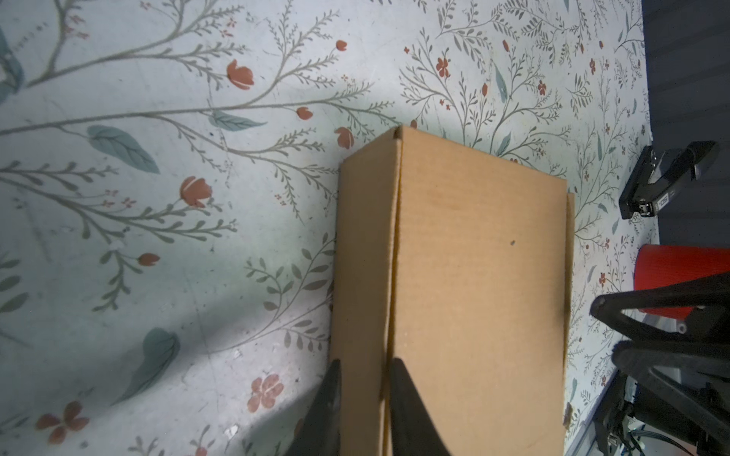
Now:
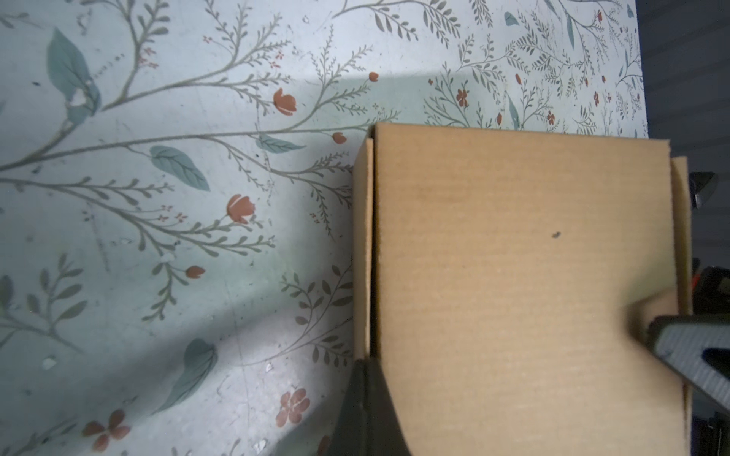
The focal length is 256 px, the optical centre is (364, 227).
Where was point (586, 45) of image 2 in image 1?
[582, 7]
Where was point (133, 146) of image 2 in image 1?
[67, 126]
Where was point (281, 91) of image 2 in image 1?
[235, 63]
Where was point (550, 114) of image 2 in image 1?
[541, 84]
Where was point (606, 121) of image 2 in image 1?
[603, 90]
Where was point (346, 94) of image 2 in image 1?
[311, 65]
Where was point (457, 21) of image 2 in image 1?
out of view
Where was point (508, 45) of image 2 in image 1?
[494, 8]
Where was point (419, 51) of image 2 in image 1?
[393, 16]
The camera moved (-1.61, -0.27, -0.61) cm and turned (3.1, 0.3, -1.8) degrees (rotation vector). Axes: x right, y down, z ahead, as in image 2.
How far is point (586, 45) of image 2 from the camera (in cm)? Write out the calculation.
Same point in image 1: (582, 7)
Lens distortion: small, but non-square pixels can throw off triangulation
Depth by eye ≈ 30.9 cm
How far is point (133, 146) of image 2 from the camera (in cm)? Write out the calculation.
Same point in image 1: (67, 126)
Lens distortion: small
Corrected for the turn = (67, 126) rotated by (-3.1, -0.3, 1.8) degrees = (73, 132)
Shift in x = 73 - 133 = -60 px
Pixels from centre = 73 - 364 = -291 px
Depth = (focal length · move right - pixels from centre · move ahead) / shift = (256 · (-1.61) - (-291) · (-0.61)) / (-60) = (-412.16 - 177.51) / (-60) = -589.67 / (-60) = 9.8 cm
